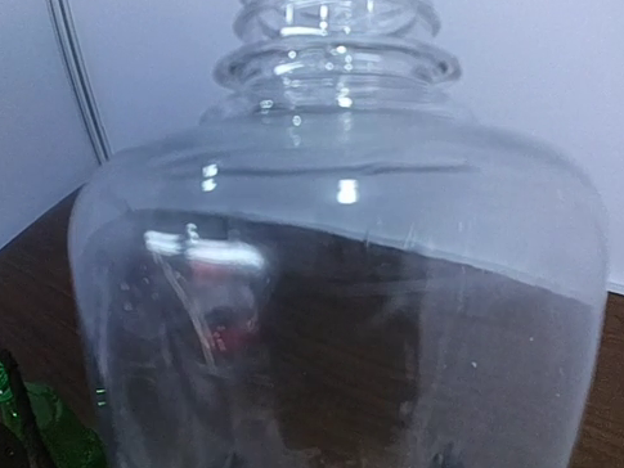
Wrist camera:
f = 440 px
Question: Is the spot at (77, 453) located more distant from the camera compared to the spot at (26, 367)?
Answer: Nope

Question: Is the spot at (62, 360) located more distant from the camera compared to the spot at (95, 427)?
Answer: Yep

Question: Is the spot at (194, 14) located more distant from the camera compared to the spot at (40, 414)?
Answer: Yep

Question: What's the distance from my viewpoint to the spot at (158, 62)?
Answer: ~65.2 cm

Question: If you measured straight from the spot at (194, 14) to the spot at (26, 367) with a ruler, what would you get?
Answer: ~53.3 cm

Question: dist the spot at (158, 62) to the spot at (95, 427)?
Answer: ~55.1 cm

